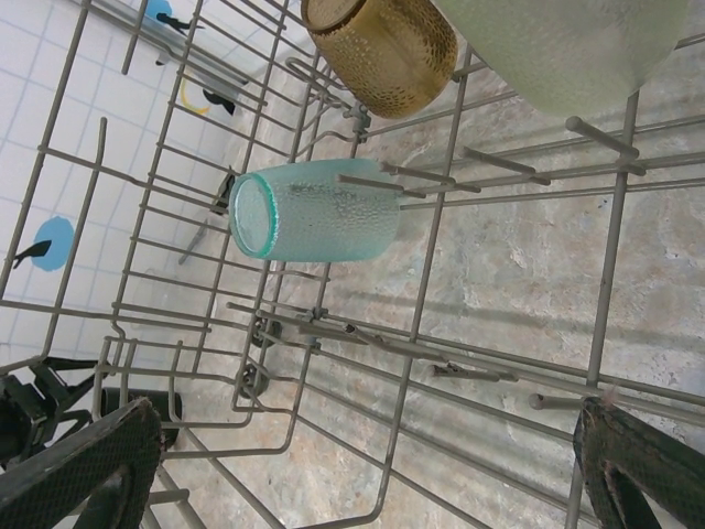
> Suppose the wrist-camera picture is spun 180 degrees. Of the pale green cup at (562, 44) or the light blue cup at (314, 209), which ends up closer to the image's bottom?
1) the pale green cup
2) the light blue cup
1
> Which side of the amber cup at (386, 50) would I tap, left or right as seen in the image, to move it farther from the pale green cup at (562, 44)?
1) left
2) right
2
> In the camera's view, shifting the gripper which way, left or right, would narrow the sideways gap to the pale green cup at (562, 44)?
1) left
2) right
2
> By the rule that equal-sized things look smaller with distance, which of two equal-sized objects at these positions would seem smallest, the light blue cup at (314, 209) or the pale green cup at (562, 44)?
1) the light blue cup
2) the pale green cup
1
